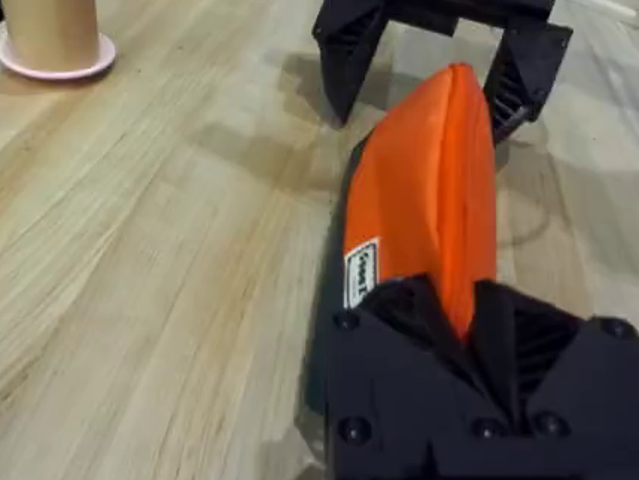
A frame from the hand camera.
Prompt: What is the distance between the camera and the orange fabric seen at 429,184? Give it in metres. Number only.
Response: 0.198

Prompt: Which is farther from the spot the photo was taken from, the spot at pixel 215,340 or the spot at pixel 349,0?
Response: spot at pixel 349,0

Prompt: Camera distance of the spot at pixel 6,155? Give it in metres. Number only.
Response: 0.321

